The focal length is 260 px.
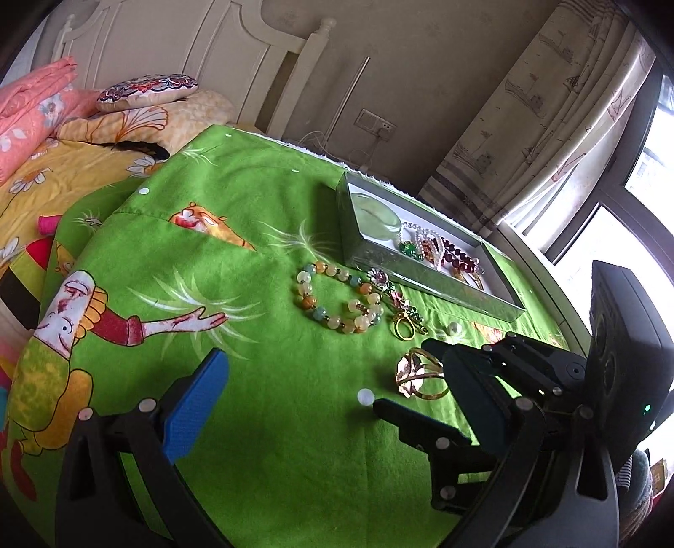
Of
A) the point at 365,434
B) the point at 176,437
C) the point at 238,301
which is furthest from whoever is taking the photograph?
the point at 238,301

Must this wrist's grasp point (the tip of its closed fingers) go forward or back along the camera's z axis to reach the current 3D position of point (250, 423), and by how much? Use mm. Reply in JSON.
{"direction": "back", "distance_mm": 23}

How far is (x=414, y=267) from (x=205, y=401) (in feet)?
0.671

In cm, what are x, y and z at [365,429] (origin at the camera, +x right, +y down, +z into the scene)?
(1.7, 8.8, 13.1)

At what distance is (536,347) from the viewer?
13.9 centimetres

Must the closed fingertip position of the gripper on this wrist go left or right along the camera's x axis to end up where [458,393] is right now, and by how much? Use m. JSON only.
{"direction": "right", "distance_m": 0.050}

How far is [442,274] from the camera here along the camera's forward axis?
9.57 inches

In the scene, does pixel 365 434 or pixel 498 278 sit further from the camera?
pixel 498 278

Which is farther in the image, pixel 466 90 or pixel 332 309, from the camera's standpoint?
pixel 466 90

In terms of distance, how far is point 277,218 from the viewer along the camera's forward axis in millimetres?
237

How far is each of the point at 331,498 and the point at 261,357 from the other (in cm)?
8.7

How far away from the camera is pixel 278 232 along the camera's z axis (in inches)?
8.71

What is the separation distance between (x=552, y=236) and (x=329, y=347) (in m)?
1.138

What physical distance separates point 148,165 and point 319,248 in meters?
0.578

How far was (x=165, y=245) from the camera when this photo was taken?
0.497ft

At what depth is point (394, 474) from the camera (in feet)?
0.376

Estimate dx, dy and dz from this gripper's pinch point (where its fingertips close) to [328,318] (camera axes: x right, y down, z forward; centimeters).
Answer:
(-0.5, -0.7, 4.2)

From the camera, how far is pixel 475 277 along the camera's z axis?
0.352 meters

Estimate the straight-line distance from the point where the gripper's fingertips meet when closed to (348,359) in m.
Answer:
0.038

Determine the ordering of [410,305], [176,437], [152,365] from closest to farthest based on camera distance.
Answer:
[176,437] < [152,365] < [410,305]

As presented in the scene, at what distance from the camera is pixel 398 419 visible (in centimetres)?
12.5

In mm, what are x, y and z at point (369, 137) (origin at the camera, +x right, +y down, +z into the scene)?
(145, -607, 1005)

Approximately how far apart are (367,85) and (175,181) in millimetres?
984

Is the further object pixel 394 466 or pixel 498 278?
pixel 498 278

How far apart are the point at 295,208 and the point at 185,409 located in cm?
22.9

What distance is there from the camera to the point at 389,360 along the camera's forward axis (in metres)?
0.177

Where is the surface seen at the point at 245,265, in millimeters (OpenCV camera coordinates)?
(-64, -9, 177)
